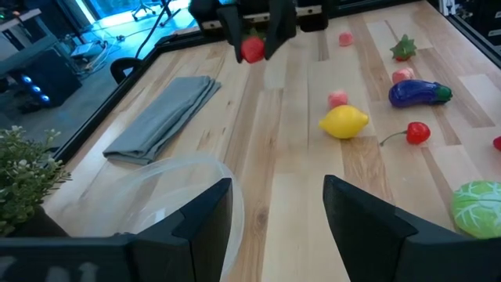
**What horizontal-and-vertical displacement aligns the gripper with the red strawberry at (256, 50)?
[A] left 7 mm, then down 56 mm
[B] left 7 mm, then up 56 mm**
[B] left 7 mm, then up 56 mm

**fingers to the green toy fruit at (475, 206) how far
[A] 143 mm
[B] 204 mm
[C] 70 mm
[D] 100 mm**
[B] 204 mm

**Given the gripper's current pointing direction, how far ahead of the fingertips is the red strawberry at (256, 50)?
[A] 748 mm
[B] 1340 mm
[C] 418 mm
[D] 234 mm**
[D] 234 mm

